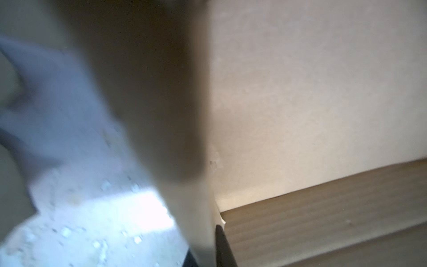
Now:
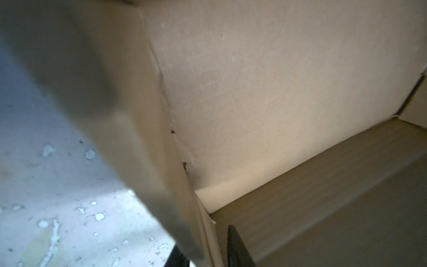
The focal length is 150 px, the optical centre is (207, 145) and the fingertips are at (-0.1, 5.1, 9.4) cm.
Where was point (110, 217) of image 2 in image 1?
[145, 240]
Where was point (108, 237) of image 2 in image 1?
[142, 259]
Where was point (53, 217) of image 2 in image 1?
[104, 239]
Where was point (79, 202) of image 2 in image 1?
[123, 226]
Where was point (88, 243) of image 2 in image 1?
[126, 263]
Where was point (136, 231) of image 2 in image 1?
[165, 255]
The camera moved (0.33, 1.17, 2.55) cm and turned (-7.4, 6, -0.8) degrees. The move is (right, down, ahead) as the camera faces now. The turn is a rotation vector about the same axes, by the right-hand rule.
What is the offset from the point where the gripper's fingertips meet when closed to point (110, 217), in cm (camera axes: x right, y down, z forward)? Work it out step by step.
In image 1: (145, 240)
Lens distortion: small
With the camera's turn undone = (145, 240) rotated by (7.4, -6, 0.8) degrees = (130, 218)
Parallax in x = 130 − 110 = 20 px
Pixels from centre = 130 − 207 = -77 px
Depth = (focal length × move right − pixels from centre × move ahead) ÷ parallax = (150 × 0.33 − (-77) × 2.55) ÷ 20 = (49.5 − (-196.35)) ÷ 20 = 245.85 ÷ 20 = 12.3 cm
Right of the camera ≈ -8.0 cm
Down from the camera ≈ 5.4 cm
From the fingertips = (right, down, depth) − fingertips = (-8.0, 5.4, 12.3) − (-0.1, 5.1, 9.4) = (-7.9, 0.3, 2.9) cm
Between the fingers? no
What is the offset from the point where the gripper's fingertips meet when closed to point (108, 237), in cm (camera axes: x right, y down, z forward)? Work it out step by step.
In image 1: (142, 259)
Lens distortion: small
With the camera's turn undone = (142, 259) rotated by (7.4, -6, 0.8) degrees = (128, 235)
Parallax in x = 128 − 108 = 20 px
Pixels from centre = 128 − 207 = -79 px
Depth = (focal length × move right − pixels from centre × move ahead) ÷ parallax = (150 × 0.33 − (-79) × 2.55) ÷ 20 = (49.5 − (-201.45)) ÷ 20 = 250.95 ÷ 20 = 12.5 cm
Right of the camera ≈ -8.3 cm
Down from the camera ≈ 7.2 cm
From the fingertips = (right, down, depth) − fingertips = (-8.3, 7.2, 12.5) − (-0.1, 5.1, 9.4) = (-8.2, 2.1, 3.1) cm
Between the fingers? no
